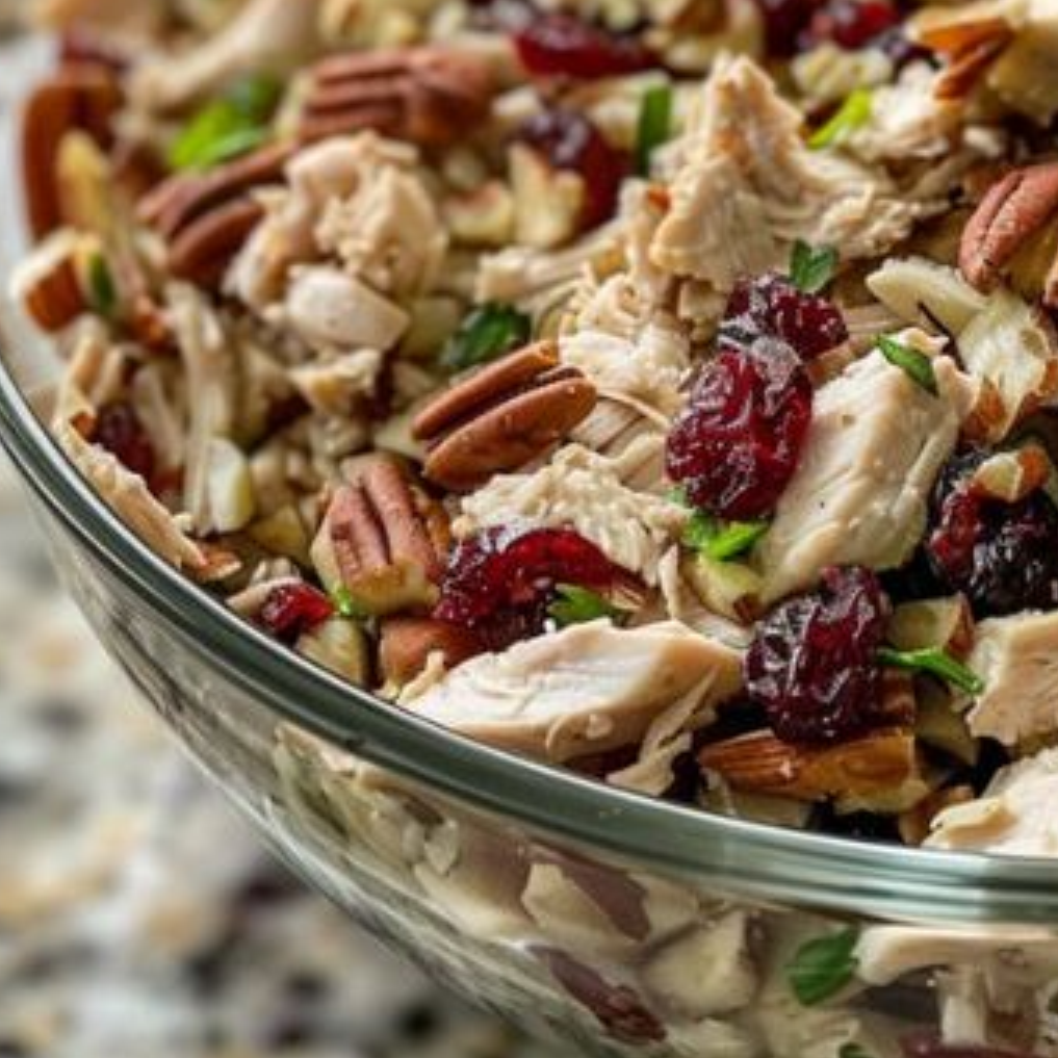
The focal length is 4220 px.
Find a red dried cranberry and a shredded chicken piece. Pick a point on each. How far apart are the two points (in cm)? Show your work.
Red dried cranberry: pixel (522, 578), depth ~ 54.6 cm
Shredded chicken piece: pixel (578, 688), depth ~ 52.8 cm
Difference across the image ~ 1.4 cm
Depth difference = 54.6 - 52.8 = 1.8 cm
Total distance = sqrt(difference across the image**2 + depth difference**2) = sqrt(1.4**2 + 1.8**2) = 2.3 cm
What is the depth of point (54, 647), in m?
0.701
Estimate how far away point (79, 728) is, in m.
0.684
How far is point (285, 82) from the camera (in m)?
0.654
